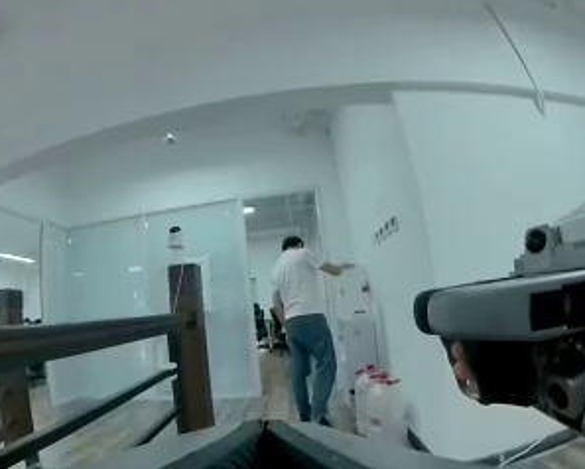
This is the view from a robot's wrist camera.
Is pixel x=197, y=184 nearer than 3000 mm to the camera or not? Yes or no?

No

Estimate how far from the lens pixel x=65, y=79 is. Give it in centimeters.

185.7 cm

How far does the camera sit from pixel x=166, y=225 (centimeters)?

377.8 cm

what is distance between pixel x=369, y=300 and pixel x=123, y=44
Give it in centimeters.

306.3 cm

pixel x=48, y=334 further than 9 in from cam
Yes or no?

Yes

